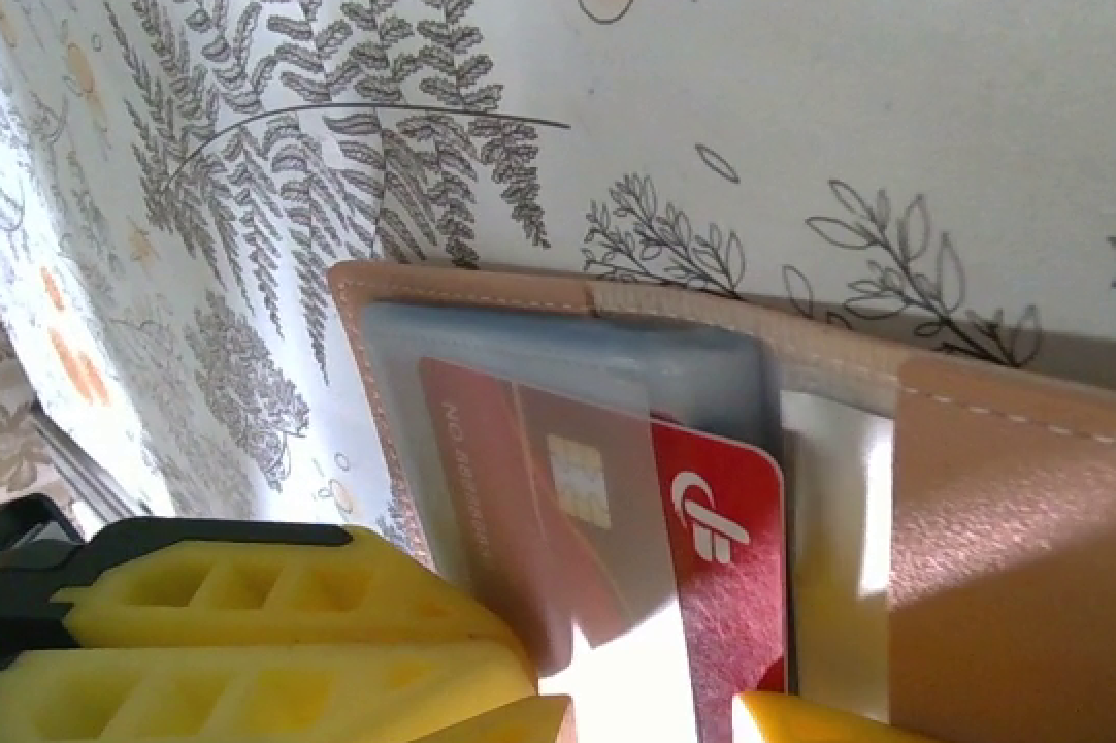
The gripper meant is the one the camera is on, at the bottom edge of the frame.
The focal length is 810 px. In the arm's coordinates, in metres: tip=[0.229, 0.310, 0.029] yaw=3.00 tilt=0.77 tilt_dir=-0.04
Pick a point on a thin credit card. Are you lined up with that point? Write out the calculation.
Thin credit card: pixel (619, 535)
Where the gripper would land, going straight down: (706, 689)
Error right in the image ≈ -0.013 m
Error up in the image ≈ 0.017 m
Image right, in the arm's axes = (cos(yaw), sin(yaw)) = (cos(3.00), sin(3.00)) = (-0.990, 0.141)
Image up, in the arm's axes = (-sin(yaw), cos(yaw)) = (-0.141, -0.990)
Move = error right · image right + error up · image up = -0.013 · (-0.990, 0.141) + 0.017 · (-0.141, -0.990) = (0.010, -0.019) m
Target = tip + move = (0.229, 0.310) + (0.010, -0.019) = (0.239, 0.291) m
Distance to move = √(0.010² + (-0.019)²) = 0.021 m
Lined up (within 0.02 m)? 0.021 ≥ 0.02, so no
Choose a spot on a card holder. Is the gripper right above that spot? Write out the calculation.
Card holder: pixel (1096, 558)
Where the gripper would land, going straight down: (706, 689)
Error right in the image ≈ 0.035 m
Error up in the image ≈ 0.035 m
Image right, in the arm's axes = (cos(yaw), sin(yaw)) = (cos(3.00), sin(3.00)) = (-0.990, 0.141)
Image up, in the arm's axes = (-sin(yaw), cos(yaw)) = (-0.141, -0.990)
Move = error right · image right + error up · image up = 0.035 · (-0.990, 0.141) + 0.035 · (-0.141, -0.990) = (-0.040, -0.030) m
Target = tip + move = (0.229, 0.310) + (-0.040, -0.030) = (0.189, 0.280) m
Distance to move = √((-0.040)² + (-0.030)²) = 0.050 m
Lined up (within 0.02 m)? 0.050 ≥ 0.02, so no
